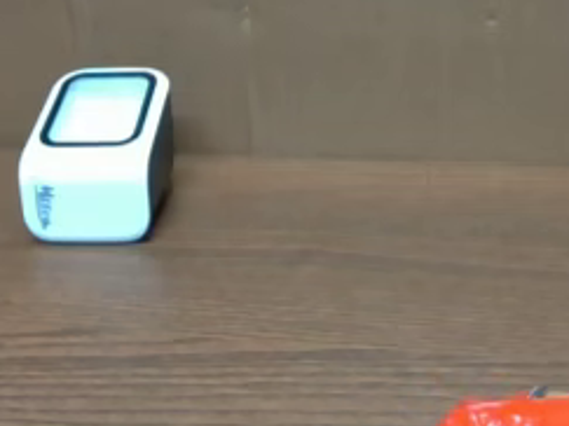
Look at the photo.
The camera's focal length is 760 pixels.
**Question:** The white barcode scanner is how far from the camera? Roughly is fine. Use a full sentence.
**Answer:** From the lens, the white barcode scanner is about 515 mm away.

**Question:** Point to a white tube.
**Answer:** I can't spot any white tube.

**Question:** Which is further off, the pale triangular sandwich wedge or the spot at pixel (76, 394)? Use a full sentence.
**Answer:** I can't see the pale triangular sandwich wedge here.

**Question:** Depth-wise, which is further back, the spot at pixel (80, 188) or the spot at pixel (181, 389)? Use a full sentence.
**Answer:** Of the spot at pixel (80, 188) and the spot at pixel (181, 389), the one with the larger depth is the spot at pixel (80, 188).

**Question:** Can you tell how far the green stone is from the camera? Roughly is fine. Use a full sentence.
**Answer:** This image doesn't seem to have a green stone in it.

